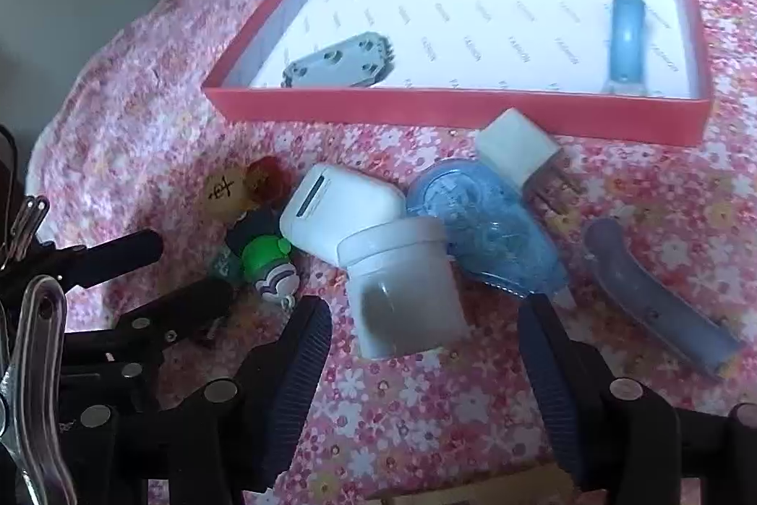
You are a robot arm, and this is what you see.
the white jar span across = 3.6cm.
distance camera to the pink tray = 16.5cm.
